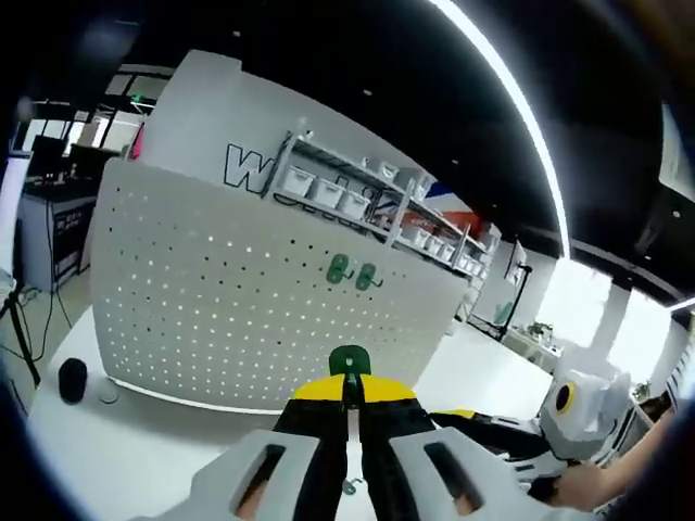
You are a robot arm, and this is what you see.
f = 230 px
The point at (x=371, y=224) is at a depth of 3.05 m.
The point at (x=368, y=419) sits 0.07 m from the camera.
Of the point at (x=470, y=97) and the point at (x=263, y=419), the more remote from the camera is the point at (x=470, y=97).
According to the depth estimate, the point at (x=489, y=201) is 3.63 m from the camera.
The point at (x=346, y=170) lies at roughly 2.70 m from the camera.
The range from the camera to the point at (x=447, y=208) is 4.08 m.
